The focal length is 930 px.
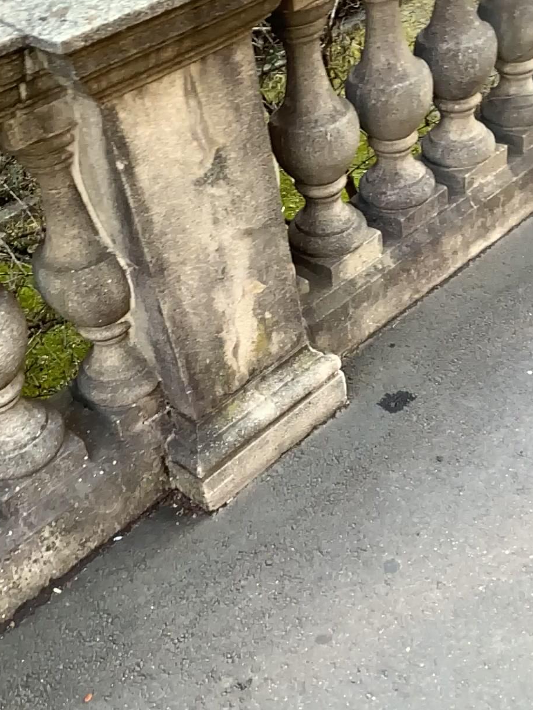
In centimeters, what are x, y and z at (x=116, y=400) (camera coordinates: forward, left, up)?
(186, 30, -9)

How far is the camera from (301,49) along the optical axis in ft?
6.03

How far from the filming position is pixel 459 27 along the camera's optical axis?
216 centimetres

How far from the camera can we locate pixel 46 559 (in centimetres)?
180

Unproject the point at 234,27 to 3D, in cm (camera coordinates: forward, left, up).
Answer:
(152, 5, 55)

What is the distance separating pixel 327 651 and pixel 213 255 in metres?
0.73

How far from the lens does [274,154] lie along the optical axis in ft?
6.50

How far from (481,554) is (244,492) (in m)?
0.49

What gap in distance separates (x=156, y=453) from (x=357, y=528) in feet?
1.41

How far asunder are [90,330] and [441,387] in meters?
0.84

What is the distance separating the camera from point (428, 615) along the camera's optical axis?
1686mm

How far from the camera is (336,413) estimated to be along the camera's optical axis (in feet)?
6.86

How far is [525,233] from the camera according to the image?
8.45 feet

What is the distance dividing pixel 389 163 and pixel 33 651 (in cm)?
130

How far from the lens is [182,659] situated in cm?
168

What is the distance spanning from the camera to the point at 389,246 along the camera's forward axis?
2.26 m

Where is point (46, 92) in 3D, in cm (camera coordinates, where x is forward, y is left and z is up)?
(136, 33, 39)
